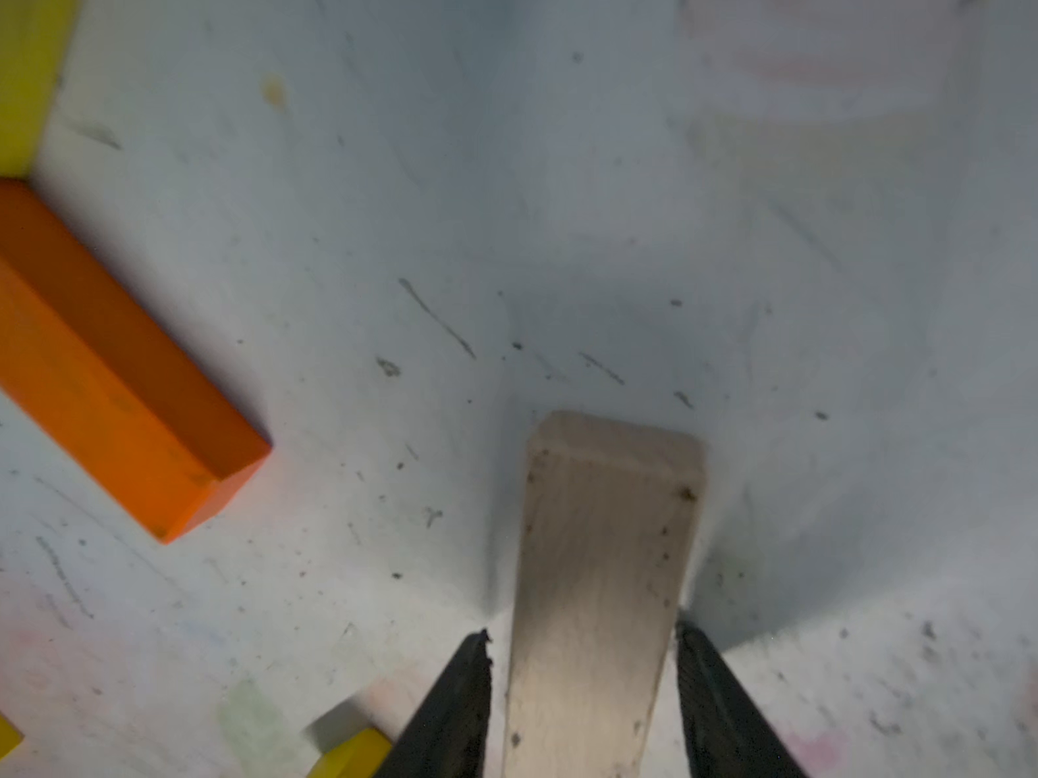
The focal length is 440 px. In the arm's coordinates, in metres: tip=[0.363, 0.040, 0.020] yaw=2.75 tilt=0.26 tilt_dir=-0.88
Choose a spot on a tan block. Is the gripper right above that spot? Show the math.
Tan block: pixel (602, 569)
Where the gripper would land: (577, 651)
Error right in the image ≈ 0.005 m
Error up in the image ≈ 0.027 m
Image right, in the arm's axes = (cos(yaw), sin(yaw)) = (cos(2.75), sin(2.75)) = (-0.924, 0.382)
Image up, in the arm's axes = (-sin(yaw), cos(yaw)) = (-0.382, -0.924)
Move = error right · image right + error up · image up = 0.005 · (-0.924, 0.382) + 0.027 · (-0.382, -0.924) = (-0.015, -0.023) m
Goal = tip + move = (0.363, 0.040) + (-0.015, -0.023) = (0.348, 0.017) m
Distance to move = √((-0.015)² + (-0.023)²) = 0.027 m
Lined up (within 0.02 m)? 0.027 ≥ 0.02, so no
